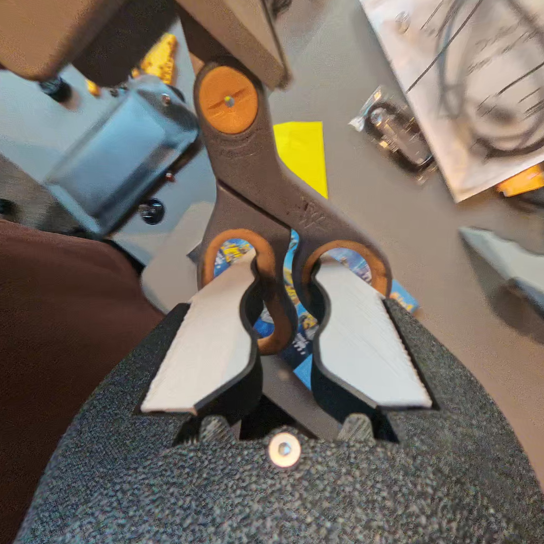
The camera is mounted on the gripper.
> Find the distance between the point at <97, 107> and the camera.
approx. 0.381 m
> Which one is more in the foreground, the point at <285, 240> or the point at <186, 259>?
the point at <285, 240>
> depth from camera for the point at <129, 293>
approx. 0.265 m
